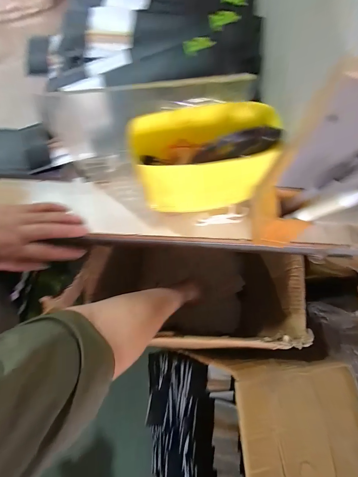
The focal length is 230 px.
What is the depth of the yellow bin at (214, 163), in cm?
25.0
